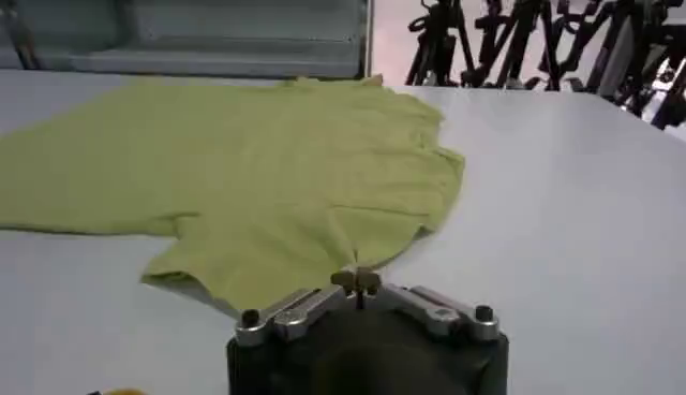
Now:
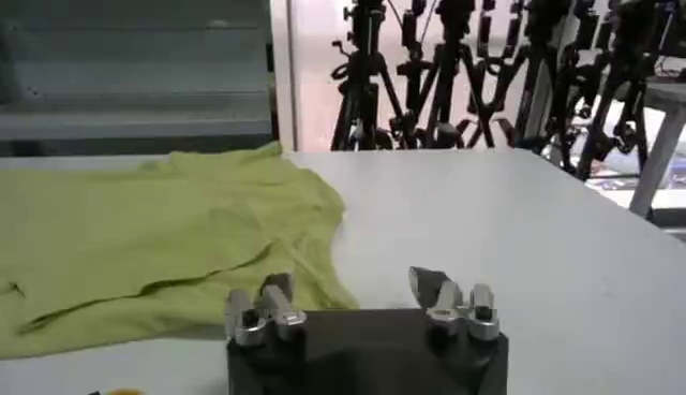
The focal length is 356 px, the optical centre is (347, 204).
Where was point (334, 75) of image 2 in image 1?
[412, 27]
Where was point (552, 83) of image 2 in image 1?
[634, 42]
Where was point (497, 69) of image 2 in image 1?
[576, 27]
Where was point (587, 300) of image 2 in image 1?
[620, 182]
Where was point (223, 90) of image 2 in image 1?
[307, 37]
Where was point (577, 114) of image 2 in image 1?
[658, 78]
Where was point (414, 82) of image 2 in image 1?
[489, 36]
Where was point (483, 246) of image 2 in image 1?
[547, 150]
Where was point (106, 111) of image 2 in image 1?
[211, 50]
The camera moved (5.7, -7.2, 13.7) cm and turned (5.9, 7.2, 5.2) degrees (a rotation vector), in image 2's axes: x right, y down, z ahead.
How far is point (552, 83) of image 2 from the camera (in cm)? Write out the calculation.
Same point in image 1: (634, 42)
Lens distortion: small
Without the rotation = (634, 42) rotated by (-5.9, -7.2, -5.2) degrees = (545, 75)
Disparity in y = 75 − 83 = -8 px, too small to triangulate
Depth ≈ 111.0 cm
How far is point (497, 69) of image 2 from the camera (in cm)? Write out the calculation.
Same point in image 1: (576, 27)
Lens distortion: small
Without the rotation = (576, 27) rotated by (-5.9, -7.2, -5.2) degrees = (496, 64)
Disparity in y = 64 − 69 = -5 px, too small to triangulate
Depth ≈ 121.7 cm
